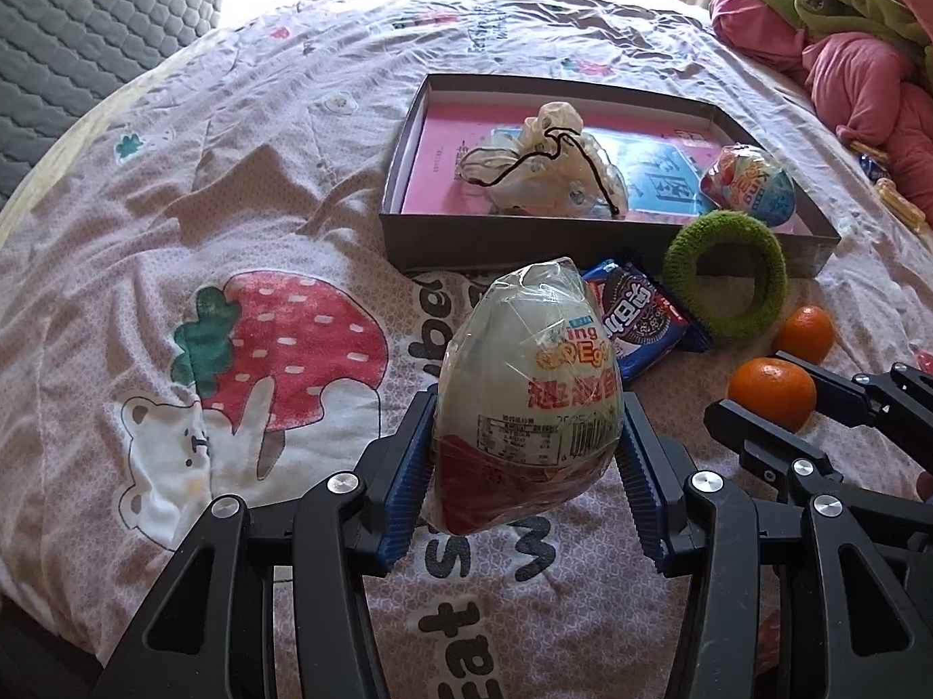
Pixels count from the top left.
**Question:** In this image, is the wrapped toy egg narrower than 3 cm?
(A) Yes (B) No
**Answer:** B

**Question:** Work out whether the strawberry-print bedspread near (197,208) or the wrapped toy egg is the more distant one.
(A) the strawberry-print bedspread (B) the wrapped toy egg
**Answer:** A

